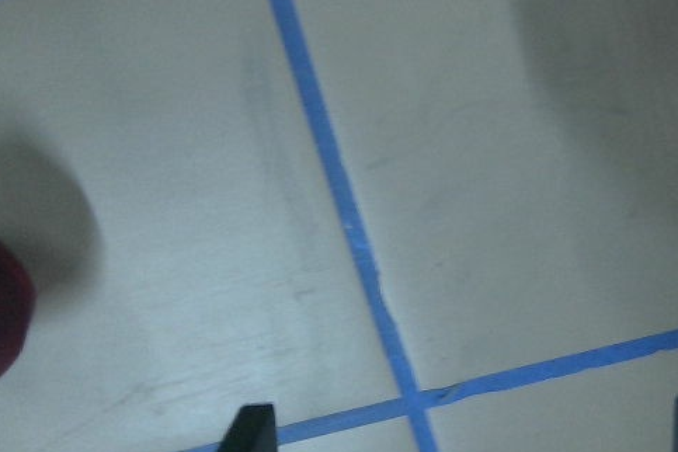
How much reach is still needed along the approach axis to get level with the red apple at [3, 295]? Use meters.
0.122 m
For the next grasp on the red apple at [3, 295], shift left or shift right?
left
